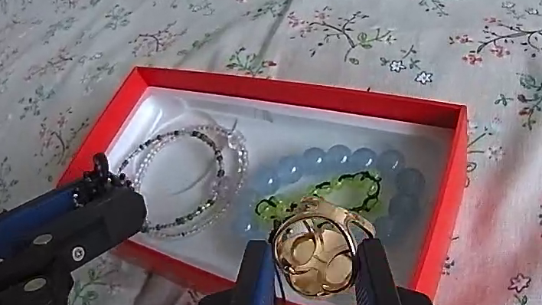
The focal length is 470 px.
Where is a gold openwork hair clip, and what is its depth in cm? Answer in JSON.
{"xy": [318, 258], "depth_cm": 12.1}
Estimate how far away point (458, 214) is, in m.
0.209
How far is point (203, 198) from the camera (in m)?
0.206
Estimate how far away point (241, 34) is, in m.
0.328
